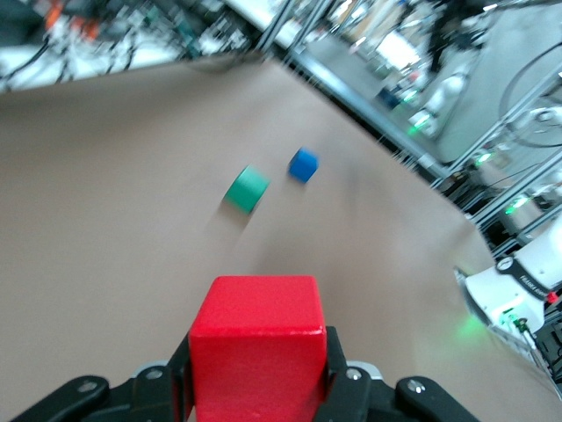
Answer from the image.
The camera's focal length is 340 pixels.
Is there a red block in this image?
Yes
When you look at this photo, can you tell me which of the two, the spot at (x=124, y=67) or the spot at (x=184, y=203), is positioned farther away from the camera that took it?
The spot at (x=124, y=67)
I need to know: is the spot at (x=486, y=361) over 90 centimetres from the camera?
No
